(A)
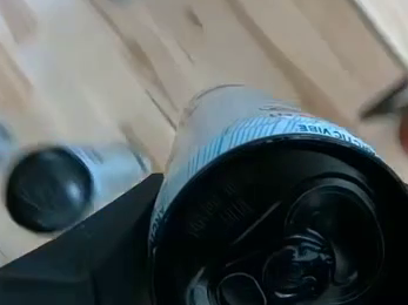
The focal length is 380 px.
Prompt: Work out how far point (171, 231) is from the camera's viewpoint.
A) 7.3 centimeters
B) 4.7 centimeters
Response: A

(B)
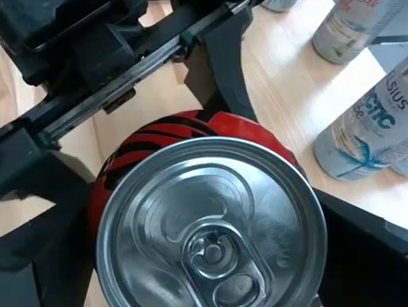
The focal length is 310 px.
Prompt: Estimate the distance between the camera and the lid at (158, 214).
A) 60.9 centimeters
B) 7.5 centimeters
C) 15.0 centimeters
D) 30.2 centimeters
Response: B

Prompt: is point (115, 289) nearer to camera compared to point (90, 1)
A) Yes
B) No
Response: A

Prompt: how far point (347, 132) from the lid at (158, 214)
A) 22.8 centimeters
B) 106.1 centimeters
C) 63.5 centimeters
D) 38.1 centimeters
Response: A

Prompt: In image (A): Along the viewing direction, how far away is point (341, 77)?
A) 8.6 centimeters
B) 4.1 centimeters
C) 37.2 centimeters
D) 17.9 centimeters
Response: C

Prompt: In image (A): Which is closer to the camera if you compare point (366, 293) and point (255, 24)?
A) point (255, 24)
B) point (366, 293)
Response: B

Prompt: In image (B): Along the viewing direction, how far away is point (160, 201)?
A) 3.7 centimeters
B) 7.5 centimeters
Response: B

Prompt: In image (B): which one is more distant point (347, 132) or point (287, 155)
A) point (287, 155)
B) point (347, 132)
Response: B

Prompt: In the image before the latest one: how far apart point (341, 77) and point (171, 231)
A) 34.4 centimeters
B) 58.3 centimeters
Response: A

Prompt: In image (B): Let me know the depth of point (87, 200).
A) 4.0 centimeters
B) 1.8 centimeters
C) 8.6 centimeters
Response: C

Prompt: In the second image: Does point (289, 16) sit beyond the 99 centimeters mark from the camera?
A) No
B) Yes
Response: A

